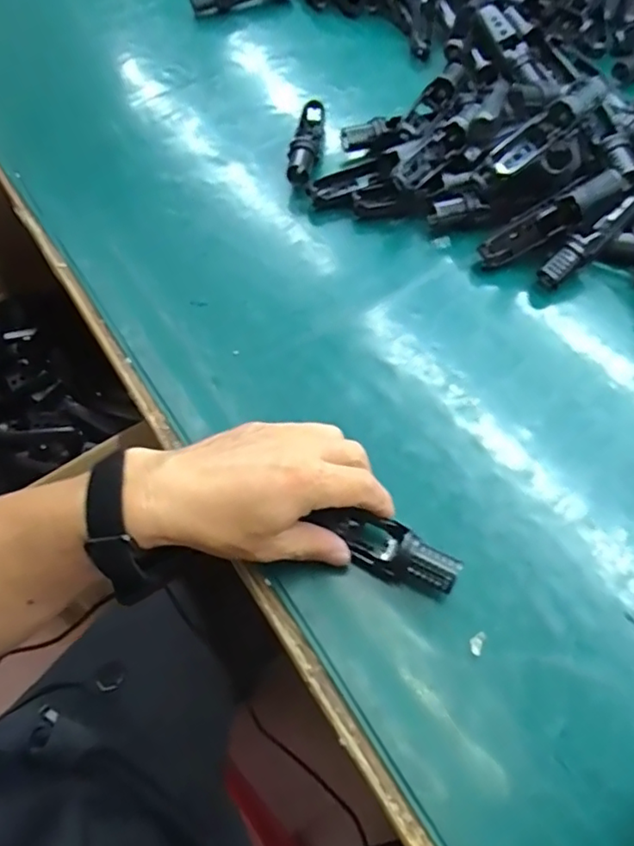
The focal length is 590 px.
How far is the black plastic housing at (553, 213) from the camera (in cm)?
50.6
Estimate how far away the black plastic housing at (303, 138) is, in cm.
59.8
